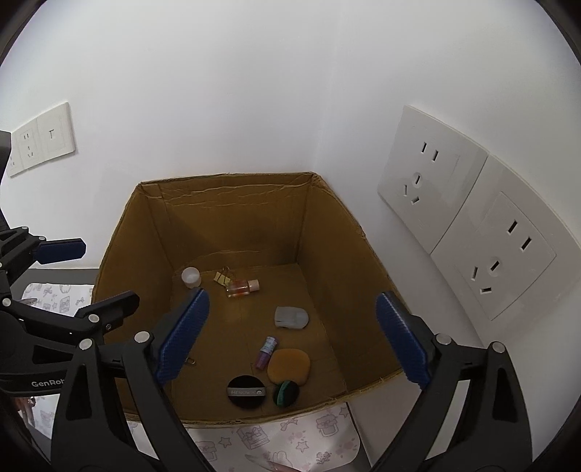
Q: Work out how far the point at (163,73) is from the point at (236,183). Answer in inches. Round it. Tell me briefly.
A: Around 8 in.
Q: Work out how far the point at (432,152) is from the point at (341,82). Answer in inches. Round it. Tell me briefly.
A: Around 7 in.
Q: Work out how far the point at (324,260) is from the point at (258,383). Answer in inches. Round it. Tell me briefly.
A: Around 8 in.
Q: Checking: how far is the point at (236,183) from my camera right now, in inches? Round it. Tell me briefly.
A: Around 13 in.
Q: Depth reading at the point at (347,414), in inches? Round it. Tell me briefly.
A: Roughly 10 in.
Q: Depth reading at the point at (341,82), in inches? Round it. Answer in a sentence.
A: The depth is 9 in.
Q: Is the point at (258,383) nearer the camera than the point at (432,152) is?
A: No.
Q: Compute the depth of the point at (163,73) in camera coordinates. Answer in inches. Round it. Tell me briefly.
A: 8 in from the camera.
